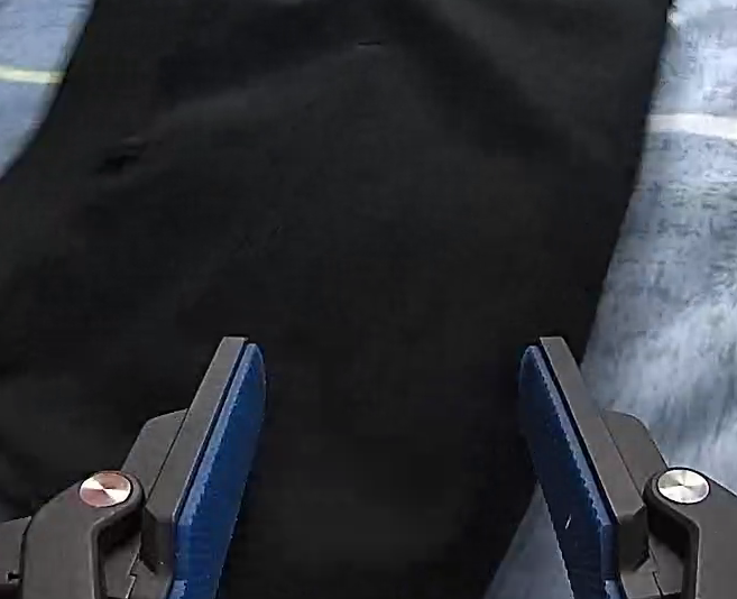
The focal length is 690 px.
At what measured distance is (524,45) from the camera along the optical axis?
0.166m

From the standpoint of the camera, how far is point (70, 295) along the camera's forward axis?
16.5 cm

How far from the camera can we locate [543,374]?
107 mm

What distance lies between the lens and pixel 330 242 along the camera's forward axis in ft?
0.490

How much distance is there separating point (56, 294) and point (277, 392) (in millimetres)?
72

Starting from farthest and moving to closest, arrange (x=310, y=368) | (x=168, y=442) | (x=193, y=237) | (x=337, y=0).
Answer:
(x=337, y=0), (x=193, y=237), (x=310, y=368), (x=168, y=442)

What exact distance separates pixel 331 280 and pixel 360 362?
0.068 feet

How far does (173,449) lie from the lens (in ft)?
0.297

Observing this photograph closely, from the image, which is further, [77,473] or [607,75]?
[607,75]

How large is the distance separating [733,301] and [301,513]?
9.8 cm

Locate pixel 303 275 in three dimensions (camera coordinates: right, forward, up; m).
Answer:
(-0.014, 0.147, 0.005)

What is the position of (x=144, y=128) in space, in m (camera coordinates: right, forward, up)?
(-0.067, 0.193, 0.049)

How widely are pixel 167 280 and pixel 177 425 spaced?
0.068 m

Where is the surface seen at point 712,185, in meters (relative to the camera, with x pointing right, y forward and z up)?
(0.082, 0.149, 0.025)

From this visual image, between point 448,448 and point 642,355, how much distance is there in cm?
4.7

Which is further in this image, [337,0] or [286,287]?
[337,0]

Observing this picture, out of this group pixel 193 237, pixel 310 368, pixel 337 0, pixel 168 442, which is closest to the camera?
pixel 168 442

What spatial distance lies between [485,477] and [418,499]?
12mm

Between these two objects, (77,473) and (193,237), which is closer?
(77,473)

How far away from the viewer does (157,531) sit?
0.077 metres

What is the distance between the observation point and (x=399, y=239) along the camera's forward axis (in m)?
0.145

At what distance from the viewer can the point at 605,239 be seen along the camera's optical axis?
0.463 feet

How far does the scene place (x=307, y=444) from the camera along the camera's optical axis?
0.419 ft
